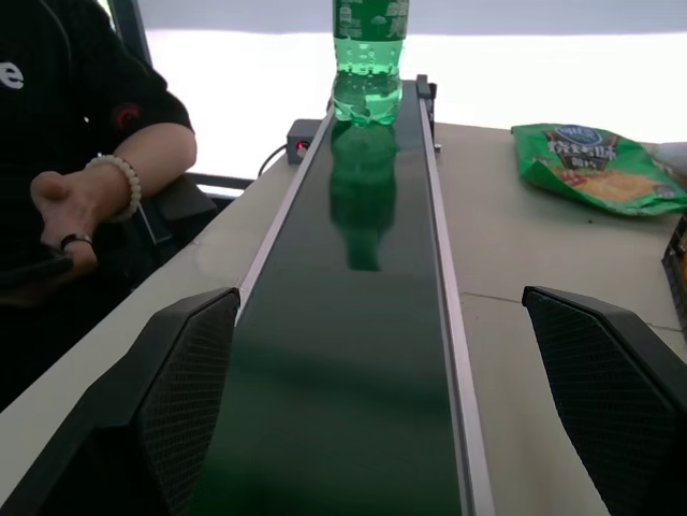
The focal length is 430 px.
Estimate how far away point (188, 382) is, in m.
0.071
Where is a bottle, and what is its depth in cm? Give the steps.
Location: (370, 27)
Edges: (337, 62), (400, 63)
Size in the image = √((400 − 337)² + (63 − 62)²) = 63 px
Real size ≈ 5.0 cm
Distance from the camera = focal length × real size ÷ size in the image = 430 × 5.0 ÷ 63 = 34.1 cm
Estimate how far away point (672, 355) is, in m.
0.066
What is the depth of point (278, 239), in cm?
21.9
